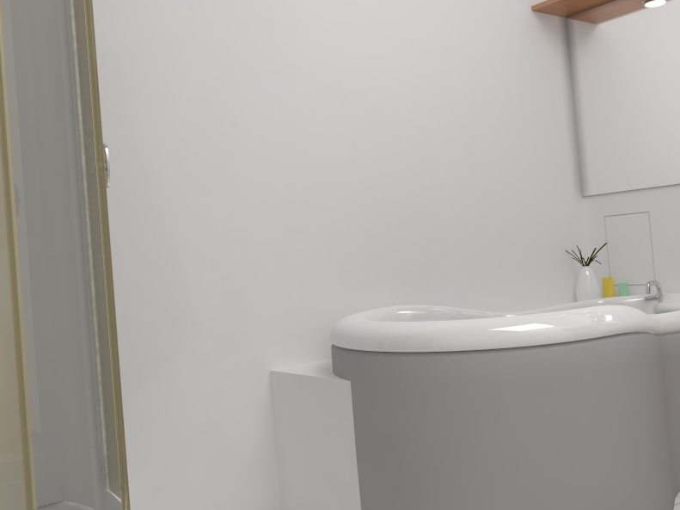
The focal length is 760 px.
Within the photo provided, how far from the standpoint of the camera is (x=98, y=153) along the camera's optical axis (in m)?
1.76

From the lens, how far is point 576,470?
1.96 m

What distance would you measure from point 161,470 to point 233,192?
0.90m

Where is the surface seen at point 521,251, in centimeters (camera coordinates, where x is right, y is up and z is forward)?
(81, 2, 339)

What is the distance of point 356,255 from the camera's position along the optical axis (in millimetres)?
2835

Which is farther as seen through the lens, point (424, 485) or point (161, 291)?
point (161, 291)

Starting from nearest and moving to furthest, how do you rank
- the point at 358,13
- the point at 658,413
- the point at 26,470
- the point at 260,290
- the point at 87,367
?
the point at 26,470, the point at 87,367, the point at 658,413, the point at 260,290, the point at 358,13

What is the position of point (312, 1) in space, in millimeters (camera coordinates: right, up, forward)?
(-101, 929, 2773)

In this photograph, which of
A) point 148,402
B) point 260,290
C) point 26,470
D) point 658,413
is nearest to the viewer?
point 26,470

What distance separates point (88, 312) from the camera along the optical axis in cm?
199

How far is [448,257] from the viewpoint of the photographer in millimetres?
3116

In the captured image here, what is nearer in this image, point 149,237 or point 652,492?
point 652,492

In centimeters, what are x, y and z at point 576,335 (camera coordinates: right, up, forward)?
(62, -21, 197)

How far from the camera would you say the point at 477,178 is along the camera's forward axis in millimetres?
3244

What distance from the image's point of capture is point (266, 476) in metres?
2.56

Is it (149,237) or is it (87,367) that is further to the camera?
(149,237)

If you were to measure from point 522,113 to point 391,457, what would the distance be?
1.93m

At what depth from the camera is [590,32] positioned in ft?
11.7

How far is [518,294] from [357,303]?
0.91 metres

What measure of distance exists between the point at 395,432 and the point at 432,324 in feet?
1.03

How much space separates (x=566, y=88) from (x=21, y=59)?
2.51 m

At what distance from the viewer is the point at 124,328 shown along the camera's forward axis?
2.30m

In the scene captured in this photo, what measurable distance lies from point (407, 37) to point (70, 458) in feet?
6.48
